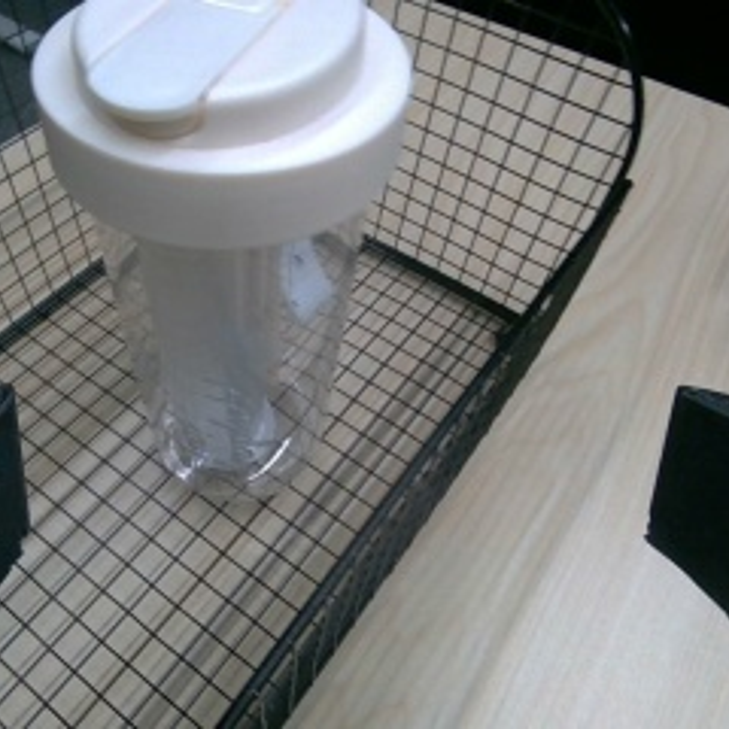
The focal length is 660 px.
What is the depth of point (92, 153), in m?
0.128
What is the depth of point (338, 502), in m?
0.279
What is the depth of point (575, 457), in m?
0.294
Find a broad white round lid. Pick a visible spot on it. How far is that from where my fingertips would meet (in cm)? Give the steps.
Where the fingertips would meet: at (335, 408), depth ≈ 11.4 cm
Broad white round lid: at (223, 101), depth ≈ 12.2 cm
Forward = object depth - fingertip depth = 12.2 - 11.4 = 0.8 cm
Right of the fingertips ≈ -2.0 cm
Down from the fingertips ≈ -5.6 cm
Distance = √(forward² + right² + down²) = √(0.8² + (-2.0)² + (-5.6)²) = 6.0 cm
